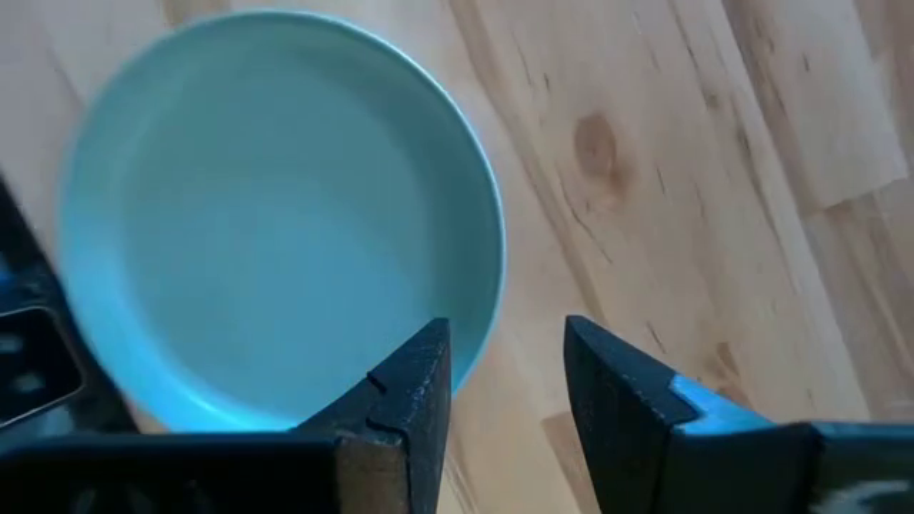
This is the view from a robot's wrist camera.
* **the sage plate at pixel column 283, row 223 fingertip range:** 14 cm
